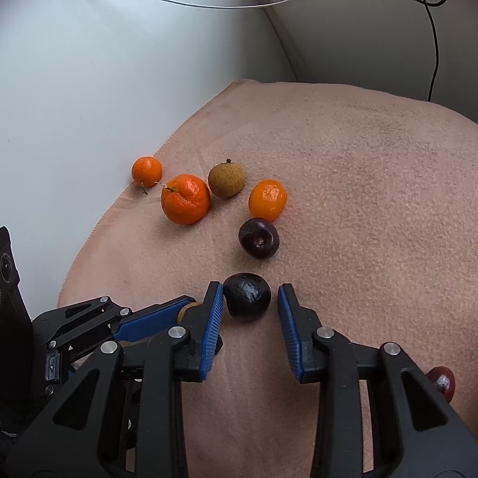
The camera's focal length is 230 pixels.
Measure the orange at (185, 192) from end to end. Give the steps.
Real size ≈ 4.0 cm
Endpoints: (185, 174), (185, 224)
Size in pixels = 224 - 174 = 50 px
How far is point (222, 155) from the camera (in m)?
0.211
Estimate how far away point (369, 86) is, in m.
0.272
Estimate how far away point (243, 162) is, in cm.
19.2
